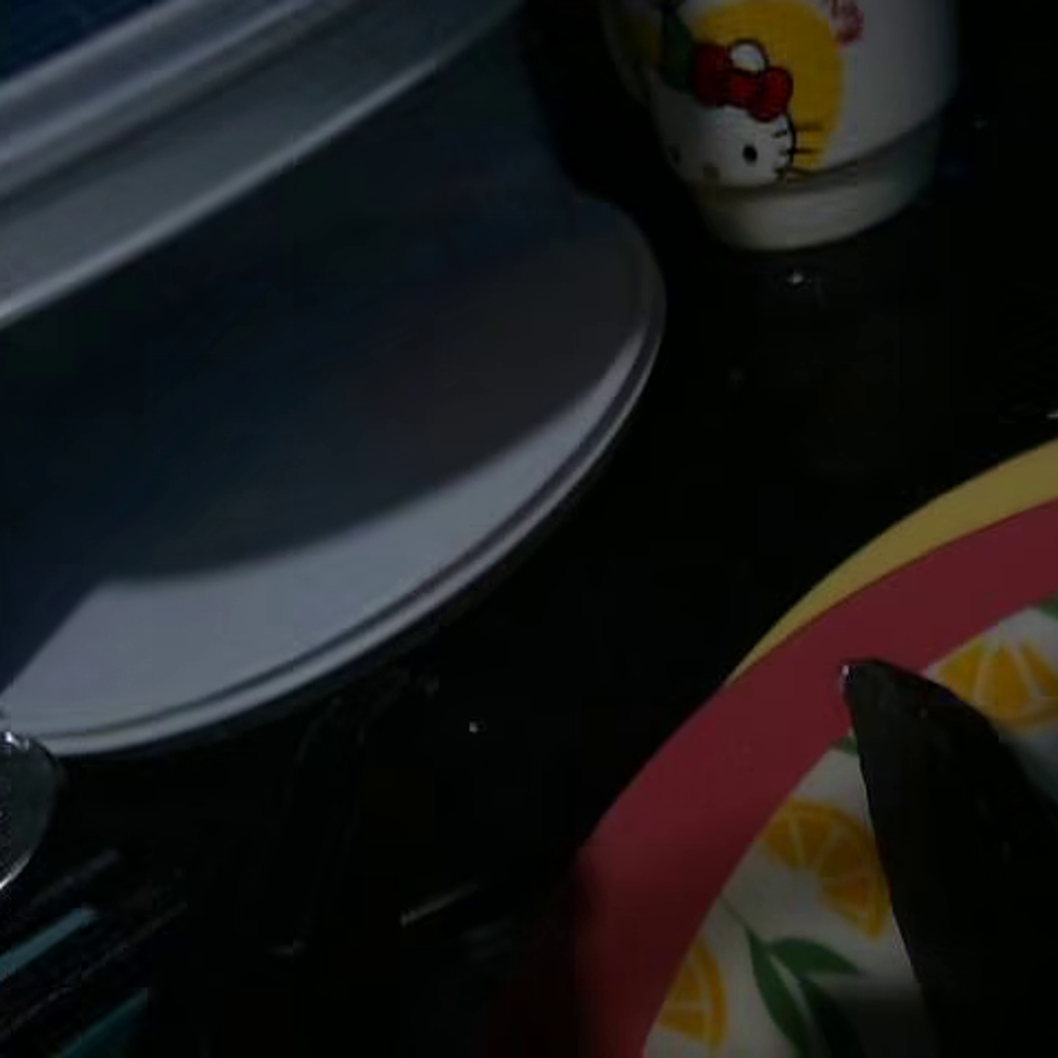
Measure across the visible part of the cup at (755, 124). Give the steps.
Real size ≈ 6.7 cm
Edges: (655, 124), (937, 124)
Apparent size = 937 − 655 = 282 px
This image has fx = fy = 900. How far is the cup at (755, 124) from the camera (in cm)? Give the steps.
Distance from the camera = focal length × real size / apparent size = 900 × 6.7 / 282 = 21.4 cm
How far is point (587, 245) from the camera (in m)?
0.23
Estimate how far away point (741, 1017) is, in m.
0.09
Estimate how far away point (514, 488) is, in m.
0.17
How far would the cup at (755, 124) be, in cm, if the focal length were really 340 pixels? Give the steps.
Distance from the camera = focal length × real size / apparent size = 340 × 6.7 / 282 = 8.1 cm
